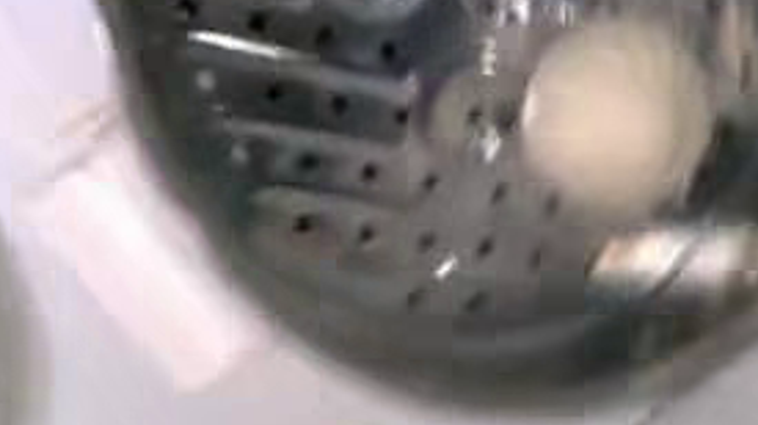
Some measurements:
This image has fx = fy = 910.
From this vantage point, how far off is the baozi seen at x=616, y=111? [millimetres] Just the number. 323
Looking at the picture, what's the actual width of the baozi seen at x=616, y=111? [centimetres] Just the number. 7.0
